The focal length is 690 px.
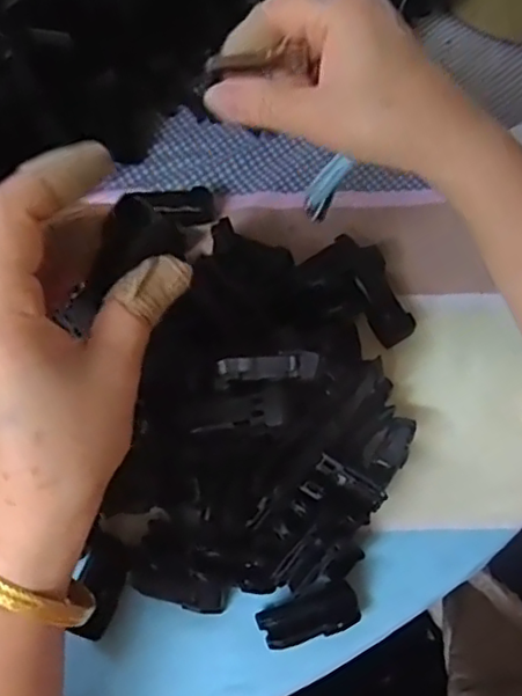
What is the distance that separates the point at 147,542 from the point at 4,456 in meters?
0.125

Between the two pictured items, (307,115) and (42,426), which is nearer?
(42,426)

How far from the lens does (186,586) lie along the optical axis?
1.038ft

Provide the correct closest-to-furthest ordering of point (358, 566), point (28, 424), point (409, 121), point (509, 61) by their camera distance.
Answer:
point (28, 424) → point (409, 121) → point (358, 566) → point (509, 61)

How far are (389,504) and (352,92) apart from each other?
0.199 metres

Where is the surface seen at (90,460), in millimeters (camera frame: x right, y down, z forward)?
(-57, 39, 238)

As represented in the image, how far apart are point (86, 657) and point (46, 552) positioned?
0.365ft

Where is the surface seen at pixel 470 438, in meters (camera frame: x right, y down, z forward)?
(0.115, 0.050, 0.370)

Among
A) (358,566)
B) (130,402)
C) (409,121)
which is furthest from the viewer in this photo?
(358,566)

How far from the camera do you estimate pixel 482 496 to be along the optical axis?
0.357 m

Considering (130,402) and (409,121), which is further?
(409,121)

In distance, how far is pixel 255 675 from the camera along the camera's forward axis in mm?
310

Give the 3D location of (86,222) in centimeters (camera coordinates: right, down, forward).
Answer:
(-6.3, -4.4, 26.2)

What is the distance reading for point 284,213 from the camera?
0.444m

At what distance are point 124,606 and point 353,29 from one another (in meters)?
0.278

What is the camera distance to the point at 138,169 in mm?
471

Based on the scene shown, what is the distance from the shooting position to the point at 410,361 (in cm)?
38.9

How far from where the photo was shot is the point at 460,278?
40.9cm

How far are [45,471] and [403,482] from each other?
0.201 meters

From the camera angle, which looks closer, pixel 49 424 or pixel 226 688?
pixel 49 424

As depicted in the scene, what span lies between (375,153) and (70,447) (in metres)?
0.183

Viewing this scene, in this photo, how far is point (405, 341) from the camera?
39.2cm

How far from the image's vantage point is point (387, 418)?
1.163 ft
